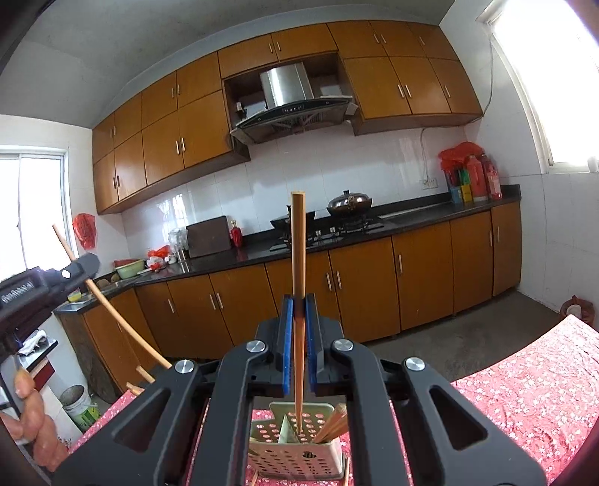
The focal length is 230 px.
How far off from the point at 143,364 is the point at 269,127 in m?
2.06

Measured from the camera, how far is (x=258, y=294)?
138.0cm

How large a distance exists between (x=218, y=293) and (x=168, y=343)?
2.472 ft

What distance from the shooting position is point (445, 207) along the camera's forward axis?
1472 millimetres

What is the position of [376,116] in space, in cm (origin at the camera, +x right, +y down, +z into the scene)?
(52.7, -86.4, 133.9)

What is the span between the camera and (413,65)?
1226 millimetres

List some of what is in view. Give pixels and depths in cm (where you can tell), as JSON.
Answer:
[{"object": "lidded pot", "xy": [350, 204], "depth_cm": 143.8}, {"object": "kitchen counter", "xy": [412, 217]}]

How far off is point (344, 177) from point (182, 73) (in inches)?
65.47

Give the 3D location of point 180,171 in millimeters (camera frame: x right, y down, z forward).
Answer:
(-899, -541, 1532)

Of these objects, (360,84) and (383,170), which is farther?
(383,170)

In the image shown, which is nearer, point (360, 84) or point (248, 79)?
point (360, 84)

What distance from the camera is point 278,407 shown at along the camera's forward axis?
236mm

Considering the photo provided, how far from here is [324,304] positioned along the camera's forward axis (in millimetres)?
1360

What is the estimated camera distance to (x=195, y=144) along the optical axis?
146.5 centimetres

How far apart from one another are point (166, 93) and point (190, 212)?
112.4cm

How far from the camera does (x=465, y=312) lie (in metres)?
1.34

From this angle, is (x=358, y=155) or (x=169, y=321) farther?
(x=358, y=155)

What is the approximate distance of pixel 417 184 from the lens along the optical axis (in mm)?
1727
